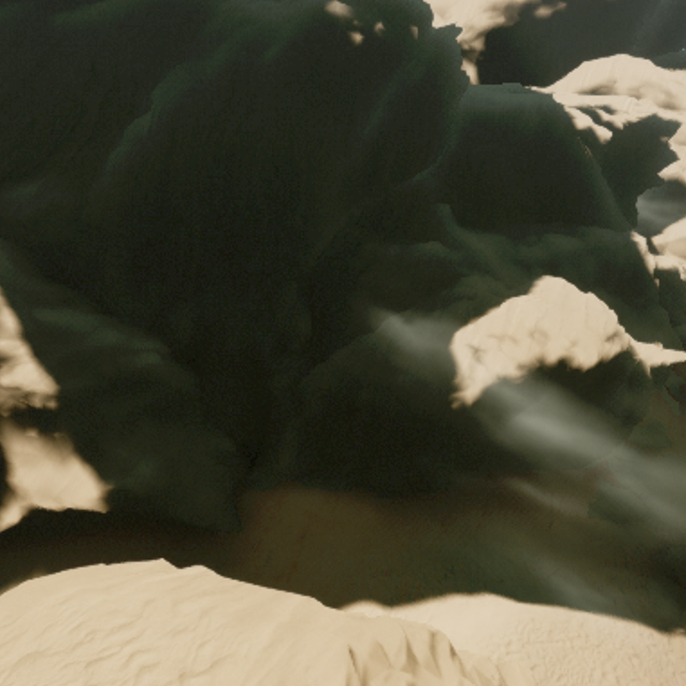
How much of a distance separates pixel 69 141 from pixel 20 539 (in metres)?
23.4

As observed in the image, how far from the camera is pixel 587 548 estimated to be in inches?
1106

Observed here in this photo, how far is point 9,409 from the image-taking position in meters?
26.1

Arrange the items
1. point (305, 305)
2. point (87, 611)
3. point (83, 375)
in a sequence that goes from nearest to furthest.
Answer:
point (87, 611) < point (83, 375) < point (305, 305)

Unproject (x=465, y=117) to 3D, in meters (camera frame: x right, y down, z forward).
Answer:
(8.95, -16.40, 39.87)

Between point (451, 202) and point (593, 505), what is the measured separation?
69.2 ft

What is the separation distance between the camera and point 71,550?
2564 cm

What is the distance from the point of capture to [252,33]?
31905 mm

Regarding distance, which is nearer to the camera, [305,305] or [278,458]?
[278,458]

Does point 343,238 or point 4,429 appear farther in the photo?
point 343,238

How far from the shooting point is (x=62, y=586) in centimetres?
1116

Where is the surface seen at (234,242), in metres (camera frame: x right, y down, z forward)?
(-6.02, -5.88, 33.12)

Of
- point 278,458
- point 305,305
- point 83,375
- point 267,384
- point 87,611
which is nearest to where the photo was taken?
point 87,611

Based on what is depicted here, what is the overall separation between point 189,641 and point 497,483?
2305 centimetres

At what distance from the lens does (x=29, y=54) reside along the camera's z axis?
36.9m

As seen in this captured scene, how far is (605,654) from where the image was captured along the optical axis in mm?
22058

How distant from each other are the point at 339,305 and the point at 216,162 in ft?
35.4

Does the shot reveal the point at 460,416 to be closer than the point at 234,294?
Yes

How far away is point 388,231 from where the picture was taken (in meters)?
38.2

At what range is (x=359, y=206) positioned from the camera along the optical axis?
3870 centimetres

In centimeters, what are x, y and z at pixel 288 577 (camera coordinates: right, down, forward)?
(-215, 981, 2579)

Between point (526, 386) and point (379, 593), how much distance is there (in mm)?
10696

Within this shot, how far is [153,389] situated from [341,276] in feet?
42.6
